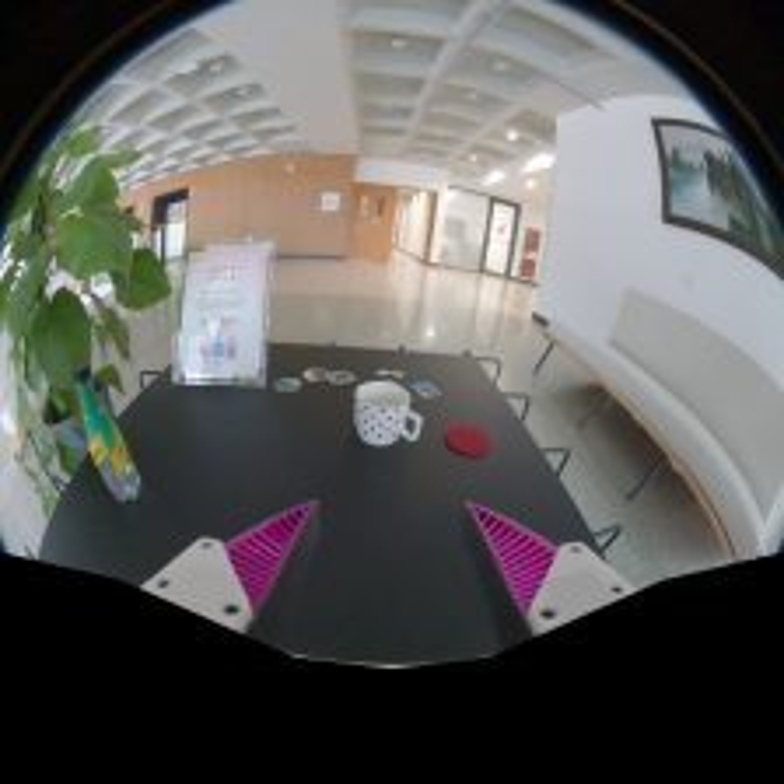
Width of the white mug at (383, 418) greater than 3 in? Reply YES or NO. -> YES.
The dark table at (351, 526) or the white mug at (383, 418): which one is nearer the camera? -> The dark table is the nearer one.
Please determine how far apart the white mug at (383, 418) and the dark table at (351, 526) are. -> I'd say 185 mm.
